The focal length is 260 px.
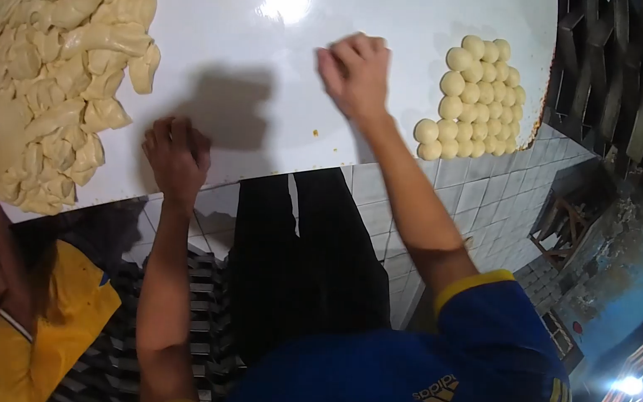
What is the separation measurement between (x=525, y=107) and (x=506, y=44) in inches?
8.62

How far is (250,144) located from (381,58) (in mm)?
243

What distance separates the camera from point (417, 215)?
35.6 centimetres

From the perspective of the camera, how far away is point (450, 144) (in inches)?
18.66

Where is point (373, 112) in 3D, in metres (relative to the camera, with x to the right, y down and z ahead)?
(0.073, -0.125, 0.349)

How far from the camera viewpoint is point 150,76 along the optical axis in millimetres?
279

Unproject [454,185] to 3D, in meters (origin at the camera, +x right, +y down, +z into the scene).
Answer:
(0.951, -0.109, 1.697)

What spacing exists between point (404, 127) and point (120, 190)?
0.54m

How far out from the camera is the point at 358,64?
1.043ft

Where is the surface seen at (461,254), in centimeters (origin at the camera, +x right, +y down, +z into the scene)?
(19.4, 7.6, 32.1)

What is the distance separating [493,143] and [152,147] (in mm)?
677

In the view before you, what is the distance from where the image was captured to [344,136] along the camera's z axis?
1.435 ft

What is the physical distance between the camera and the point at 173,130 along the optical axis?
31.8 centimetres

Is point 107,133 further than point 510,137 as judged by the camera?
No

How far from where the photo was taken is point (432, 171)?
160.6 cm

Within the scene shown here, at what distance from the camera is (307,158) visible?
44.5 centimetres

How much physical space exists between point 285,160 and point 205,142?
0.14 metres

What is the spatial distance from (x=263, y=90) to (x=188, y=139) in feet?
0.44

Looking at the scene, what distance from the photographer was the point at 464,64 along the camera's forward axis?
1.240 ft
